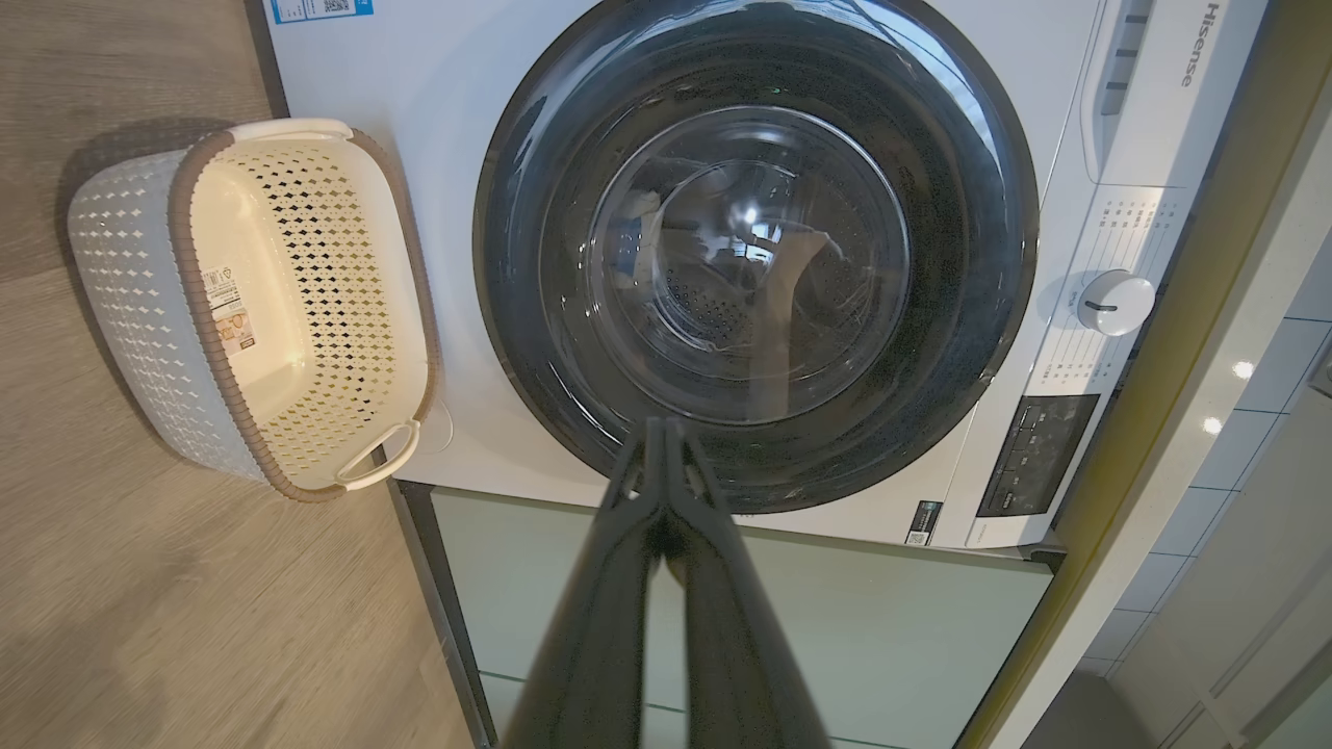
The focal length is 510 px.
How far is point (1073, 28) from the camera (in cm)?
35.0
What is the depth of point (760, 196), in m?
0.447
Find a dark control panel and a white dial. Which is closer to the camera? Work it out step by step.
Dark control panel: at (1040, 452), depth ≈ 48.0 cm
White dial: at (1117, 302), depth ≈ 40.4 cm
Comparison: 40.4 < 48.0
Closer to the camera: white dial
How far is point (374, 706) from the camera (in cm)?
69.8
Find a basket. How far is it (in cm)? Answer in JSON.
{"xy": [135, 270], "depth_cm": 31.4}
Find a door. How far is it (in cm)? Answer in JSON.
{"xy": [969, 207], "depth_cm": 38.0}
